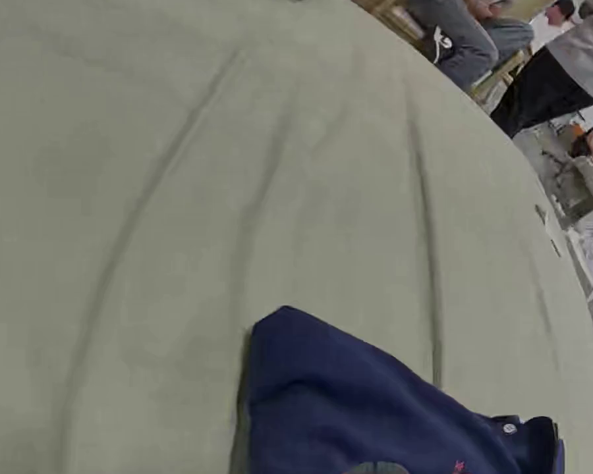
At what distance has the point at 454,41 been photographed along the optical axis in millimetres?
1210

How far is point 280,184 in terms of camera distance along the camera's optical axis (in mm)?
327

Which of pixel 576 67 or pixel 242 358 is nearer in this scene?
pixel 242 358

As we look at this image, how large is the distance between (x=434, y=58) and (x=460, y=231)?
104.0 centimetres

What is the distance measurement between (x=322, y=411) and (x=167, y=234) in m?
0.149

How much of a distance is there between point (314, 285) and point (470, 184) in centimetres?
42.3

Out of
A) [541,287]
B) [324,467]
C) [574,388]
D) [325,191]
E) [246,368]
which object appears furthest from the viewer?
[541,287]

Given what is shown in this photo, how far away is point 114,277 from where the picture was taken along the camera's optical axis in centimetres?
20.8

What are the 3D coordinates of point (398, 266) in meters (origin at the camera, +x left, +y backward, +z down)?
(-0.097, -0.347, 0.027)

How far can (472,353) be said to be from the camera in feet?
1.096

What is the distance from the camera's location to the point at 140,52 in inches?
13.19

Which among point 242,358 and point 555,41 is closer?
point 242,358

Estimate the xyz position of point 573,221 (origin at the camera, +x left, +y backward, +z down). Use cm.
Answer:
(-290.4, -325.0, -28.4)

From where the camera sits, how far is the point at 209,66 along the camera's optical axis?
375 mm

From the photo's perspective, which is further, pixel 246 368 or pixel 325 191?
pixel 325 191

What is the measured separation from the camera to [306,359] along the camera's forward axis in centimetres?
20.1

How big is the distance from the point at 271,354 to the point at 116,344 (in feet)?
0.290

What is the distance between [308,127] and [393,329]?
23.3cm

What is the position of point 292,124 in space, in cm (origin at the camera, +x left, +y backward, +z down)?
(0.7, -38.7, -11.8)

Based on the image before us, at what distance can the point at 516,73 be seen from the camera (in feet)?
4.438

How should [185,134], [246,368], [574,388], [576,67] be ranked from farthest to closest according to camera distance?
[576,67], [574,388], [185,134], [246,368]

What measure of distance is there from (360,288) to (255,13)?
1.484ft

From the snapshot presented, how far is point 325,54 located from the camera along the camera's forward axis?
0.547 m
